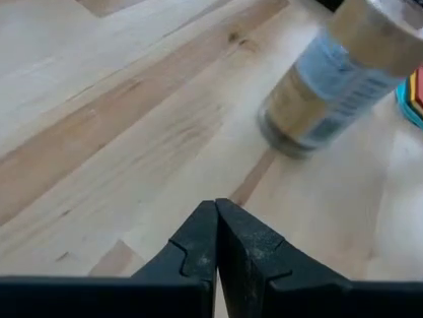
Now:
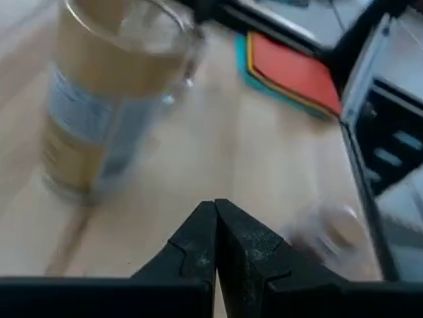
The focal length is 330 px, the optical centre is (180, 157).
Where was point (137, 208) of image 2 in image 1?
[284, 204]
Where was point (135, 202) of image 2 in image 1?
[283, 197]
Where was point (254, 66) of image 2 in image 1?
[417, 98]
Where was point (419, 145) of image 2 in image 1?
out of view
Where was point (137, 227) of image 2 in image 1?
[283, 220]
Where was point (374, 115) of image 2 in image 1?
out of view
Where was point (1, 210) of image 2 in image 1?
[175, 169]
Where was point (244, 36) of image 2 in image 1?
hidden
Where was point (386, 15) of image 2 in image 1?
out of view
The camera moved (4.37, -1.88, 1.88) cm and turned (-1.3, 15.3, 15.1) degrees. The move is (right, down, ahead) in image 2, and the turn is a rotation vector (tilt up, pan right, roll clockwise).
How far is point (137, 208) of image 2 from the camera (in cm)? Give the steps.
Same point in image 1: (284, 204)
Lens distortion: small
With the camera's turn undone = (284, 204) rotated by (1.3, -15.3, -15.1) degrees = (201, 178)
Disparity in x = 201 - 137 = 64 px
Pixels from centre = 201 - 180 = 21 px
Depth = (focal length · move right - pixels from centre · move ahead) / disparity = (330 · 4.37 - 21 · 1.88) / 64 = (1442.1 - 39.48) / 64 = 1402.62 / 64 = 21.9 cm
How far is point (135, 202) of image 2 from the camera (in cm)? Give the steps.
Same point in image 1: (283, 197)
Lens distortion: small
With the camera's turn undone = (283, 197) rotated by (1.3, -15.3, -15.1) degrees = (198, 172)
Disparity in x = 198 - 135 = 63 px
Pixels from centre = 198 - 180 = 18 px
Depth = (focal length · move right - pixels from centre · move ahead) / disparity = (330 · 4.37 - 18 · 1.88) / 63 = (1442.1 - 33.84) / 63 = 1408.26 / 63 = 22.4 cm
